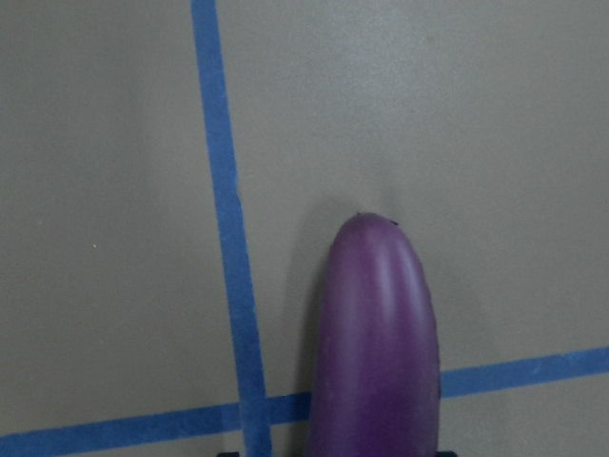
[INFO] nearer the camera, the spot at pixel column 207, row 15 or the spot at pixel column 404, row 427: The spot at pixel column 404, row 427.
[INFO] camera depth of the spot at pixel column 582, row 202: 0.180 meters.
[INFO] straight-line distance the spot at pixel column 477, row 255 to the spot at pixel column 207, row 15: 0.144 meters.
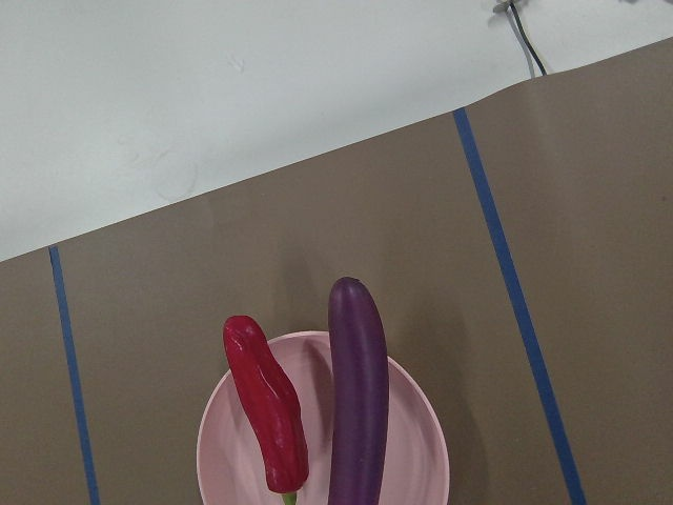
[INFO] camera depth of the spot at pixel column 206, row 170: 0.556 meters.
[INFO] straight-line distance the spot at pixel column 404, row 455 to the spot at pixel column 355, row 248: 0.168 meters.
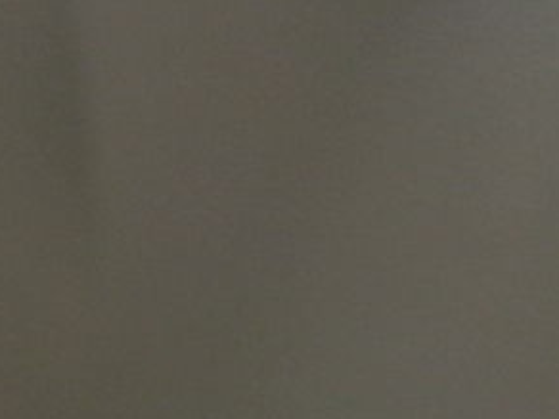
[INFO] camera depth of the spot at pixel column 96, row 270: 0.306 meters.
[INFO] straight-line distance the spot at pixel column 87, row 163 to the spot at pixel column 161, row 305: 0.056 meters.
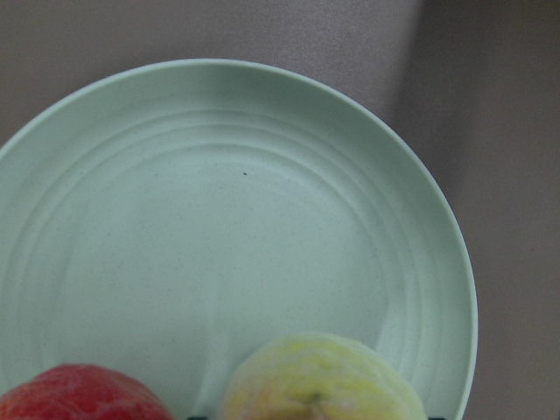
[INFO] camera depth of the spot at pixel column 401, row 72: 0.213 meters.
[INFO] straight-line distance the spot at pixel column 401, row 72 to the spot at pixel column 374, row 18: 0.031 meters.
